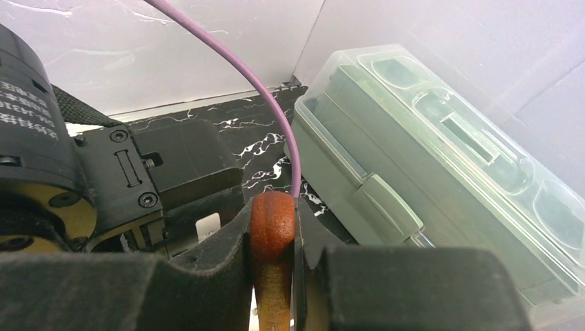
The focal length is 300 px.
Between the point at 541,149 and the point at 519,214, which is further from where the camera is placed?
the point at 541,149

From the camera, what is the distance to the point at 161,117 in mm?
495

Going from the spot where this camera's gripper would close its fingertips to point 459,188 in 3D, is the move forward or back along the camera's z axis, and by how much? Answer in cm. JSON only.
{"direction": "forward", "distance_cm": 20.2}

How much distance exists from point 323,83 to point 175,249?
1.118ft

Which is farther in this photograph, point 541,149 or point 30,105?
point 541,149

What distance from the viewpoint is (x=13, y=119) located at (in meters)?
0.07

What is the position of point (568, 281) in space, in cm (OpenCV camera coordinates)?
(28.3, 11.6, 30.4)

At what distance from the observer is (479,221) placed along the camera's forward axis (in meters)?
0.34

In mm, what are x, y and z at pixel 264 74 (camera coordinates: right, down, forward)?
(-65, -214, 681)

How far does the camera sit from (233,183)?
6.24 inches

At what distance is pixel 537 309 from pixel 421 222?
15.4cm

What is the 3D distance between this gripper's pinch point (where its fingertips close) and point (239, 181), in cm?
2.6

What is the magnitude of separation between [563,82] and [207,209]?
1.654 feet

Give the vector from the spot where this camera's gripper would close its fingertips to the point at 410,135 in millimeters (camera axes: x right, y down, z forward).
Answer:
(155, -59, 225)

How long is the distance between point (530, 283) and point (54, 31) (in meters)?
0.63

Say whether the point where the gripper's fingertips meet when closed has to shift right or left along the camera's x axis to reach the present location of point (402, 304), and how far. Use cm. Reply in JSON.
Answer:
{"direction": "right", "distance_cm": 1.9}

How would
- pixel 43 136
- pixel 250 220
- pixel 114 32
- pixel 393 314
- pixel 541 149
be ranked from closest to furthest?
pixel 393 314, pixel 43 136, pixel 250 220, pixel 114 32, pixel 541 149

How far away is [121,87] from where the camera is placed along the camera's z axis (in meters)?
0.48

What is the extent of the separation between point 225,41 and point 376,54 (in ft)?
0.89

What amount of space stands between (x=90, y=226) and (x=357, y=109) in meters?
0.37

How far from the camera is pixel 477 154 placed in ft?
1.23

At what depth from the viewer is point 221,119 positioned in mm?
541

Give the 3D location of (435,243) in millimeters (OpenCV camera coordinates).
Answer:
(185, 97, 386)

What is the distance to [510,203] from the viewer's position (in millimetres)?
332

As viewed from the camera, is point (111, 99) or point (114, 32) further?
point (111, 99)

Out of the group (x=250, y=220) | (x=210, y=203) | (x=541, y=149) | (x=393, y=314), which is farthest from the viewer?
(x=541, y=149)

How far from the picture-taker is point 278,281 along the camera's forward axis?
0.10 metres
